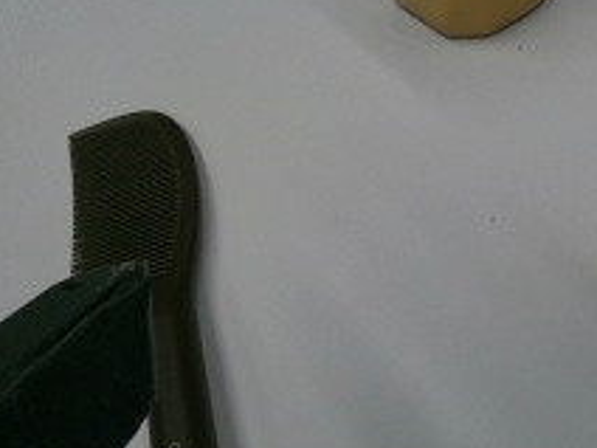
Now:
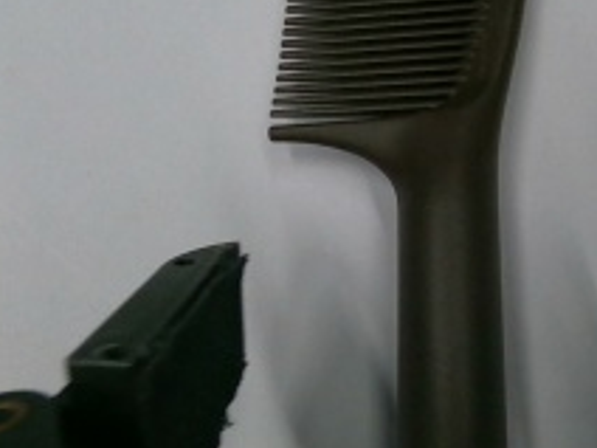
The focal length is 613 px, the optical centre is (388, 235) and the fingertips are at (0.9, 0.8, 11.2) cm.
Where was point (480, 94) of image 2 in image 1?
[178, 258]
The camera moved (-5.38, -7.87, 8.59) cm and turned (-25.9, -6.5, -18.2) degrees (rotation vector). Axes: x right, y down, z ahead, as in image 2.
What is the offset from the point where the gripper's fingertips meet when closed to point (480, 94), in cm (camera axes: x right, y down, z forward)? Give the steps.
Same point in image 1: (178, 258)
Lens distortion: small
Without the rotation = (178, 258) rotated by (25.9, 6.5, 18.2) degrees = (284, -91)
Disparity in x = 284 - 480 = -196 px
Pixels from centre = 284 - 388 = -104 px
Depth = (focal length * move right - pixels from centre * move ahead) / disparity = (613 * (-5.38) - (-104) * 8.59) / (-196) = (-3297.94 - (-893.36)) / (-196) = -2404.58 / (-196) = 12.3 cm
Right of the camera = (x - centre x) * depth / focal length = (480 - 388) * 12.3 / 613 = 1.8 cm
Down from the camera = (y - centre y) * depth / focal length = (94 - 235) * 12.3 / 613 = -2.8 cm
From the fingertips = (right, down, depth) - fingertips = (1.8, -2.8, 12.3) - (0.9, 0.8, 11.2) = (0.9, -3.6, 1.1) cm
Between the fingers? no
